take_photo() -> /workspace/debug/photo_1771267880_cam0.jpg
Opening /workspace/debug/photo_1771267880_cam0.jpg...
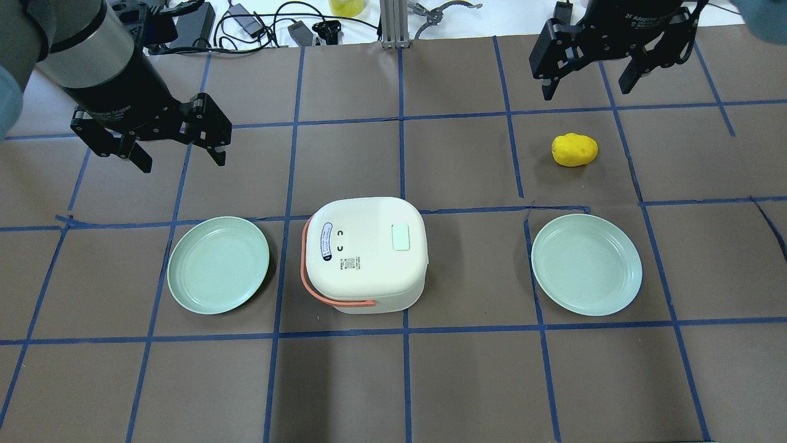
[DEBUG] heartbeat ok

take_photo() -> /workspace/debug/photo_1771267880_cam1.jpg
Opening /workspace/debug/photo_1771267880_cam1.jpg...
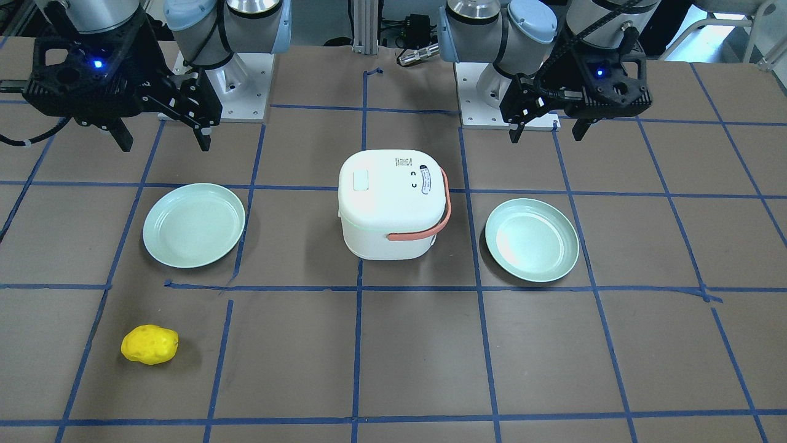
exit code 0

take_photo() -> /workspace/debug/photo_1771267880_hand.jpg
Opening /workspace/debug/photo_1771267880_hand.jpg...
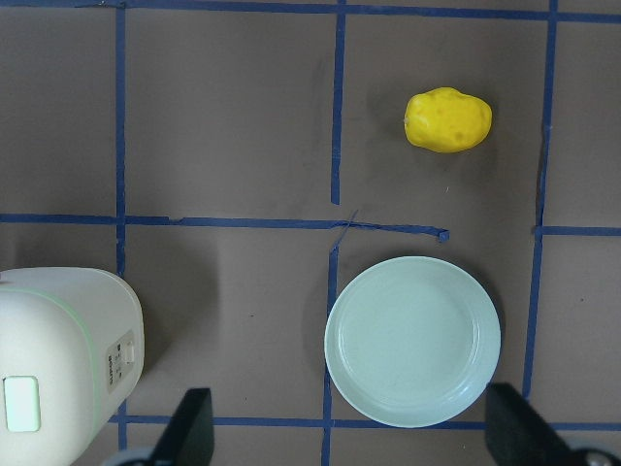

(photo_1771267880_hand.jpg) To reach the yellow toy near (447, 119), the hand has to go right.
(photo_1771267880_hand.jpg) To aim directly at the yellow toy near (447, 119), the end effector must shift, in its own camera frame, up.
